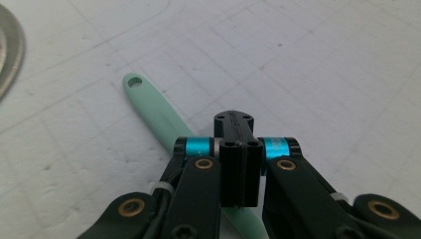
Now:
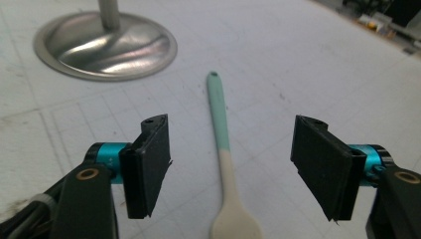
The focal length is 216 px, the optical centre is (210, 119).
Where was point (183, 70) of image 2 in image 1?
[22, 121]
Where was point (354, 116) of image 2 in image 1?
[404, 159]
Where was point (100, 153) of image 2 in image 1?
on the gripper
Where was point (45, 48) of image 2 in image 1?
out of view
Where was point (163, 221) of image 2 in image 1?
out of view
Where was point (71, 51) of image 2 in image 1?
out of view
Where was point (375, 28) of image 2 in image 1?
out of view
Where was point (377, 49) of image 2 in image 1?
out of view
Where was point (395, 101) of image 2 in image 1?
out of view
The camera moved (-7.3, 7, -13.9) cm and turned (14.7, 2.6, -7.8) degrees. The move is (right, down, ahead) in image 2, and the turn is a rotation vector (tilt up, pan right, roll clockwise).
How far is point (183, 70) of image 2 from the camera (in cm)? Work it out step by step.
In image 1: (22, 121)
Lens distortion: small
Without the rotation = (22, 121) rotated by (-14.7, -2.6, 7.8) degrees = (-2, 150)
Parallax in x = -2 - 183 = -185 px
Pixels from centre = -2 - 210 = -212 px
Depth = (focal length · move right - pixels from centre · move ahead) / parallax = (216 · (-7.3) - (-212) · (-13.9)) / (-185) = (-1576.8 - 2946.8) / (-185) = -4523.6 / (-185) = 24.5 cm
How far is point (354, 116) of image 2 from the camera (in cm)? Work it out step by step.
In image 1: (404, 159)
Lens distortion: small
Without the rotation = (404, 159) rotated by (-14.7, -2.6, 7.8) degrees = (394, 246)
Parallax in y = 246 - 116 = 130 px
Pixels from centre = 246 - 119 = 127 px
Depth = (focal length · move down - pixels from centre · move ahead) / parallax = (216 · 7 - 127 · (-13.9)) / 130 = (1512 - (-1765.3)) / 130 = 3277.3 / 130 = 25.2 cm
